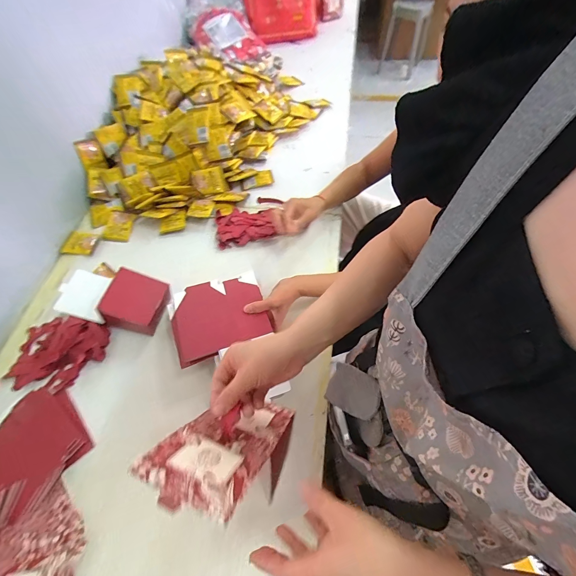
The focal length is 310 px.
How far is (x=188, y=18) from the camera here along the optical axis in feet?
4.387

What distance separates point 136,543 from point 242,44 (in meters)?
1.637

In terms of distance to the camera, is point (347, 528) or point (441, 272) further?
point (347, 528)

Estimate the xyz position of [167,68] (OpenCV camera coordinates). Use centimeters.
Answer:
(-38.6, -70.3, 98.8)

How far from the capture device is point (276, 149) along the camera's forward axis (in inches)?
38.96

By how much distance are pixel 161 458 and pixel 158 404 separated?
12.15 inches

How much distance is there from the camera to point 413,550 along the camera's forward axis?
25.5 centimetres

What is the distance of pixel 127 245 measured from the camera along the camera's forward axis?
81.5 cm

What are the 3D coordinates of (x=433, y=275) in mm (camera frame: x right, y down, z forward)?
(113, -9, 239)

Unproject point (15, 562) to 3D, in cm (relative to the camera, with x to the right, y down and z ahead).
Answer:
(-40.5, 40.9, 46.0)

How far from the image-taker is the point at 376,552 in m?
0.260

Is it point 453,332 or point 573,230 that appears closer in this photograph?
point 573,230

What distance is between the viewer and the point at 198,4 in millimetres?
1354

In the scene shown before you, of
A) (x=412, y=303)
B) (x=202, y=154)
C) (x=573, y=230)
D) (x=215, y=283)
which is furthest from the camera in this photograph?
(x=202, y=154)

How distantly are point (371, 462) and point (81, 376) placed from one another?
0.573 m

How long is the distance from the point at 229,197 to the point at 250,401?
0.636m

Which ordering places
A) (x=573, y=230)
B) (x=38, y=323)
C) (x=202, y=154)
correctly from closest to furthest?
(x=573, y=230) → (x=38, y=323) → (x=202, y=154)

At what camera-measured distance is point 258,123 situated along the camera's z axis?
0.970m

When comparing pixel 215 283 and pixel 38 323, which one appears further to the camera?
pixel 38 323

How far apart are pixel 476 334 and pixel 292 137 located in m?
0.969

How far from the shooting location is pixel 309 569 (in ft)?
0.884

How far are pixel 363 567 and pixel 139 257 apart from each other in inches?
29.98

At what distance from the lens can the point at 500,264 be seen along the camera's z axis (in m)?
0.199
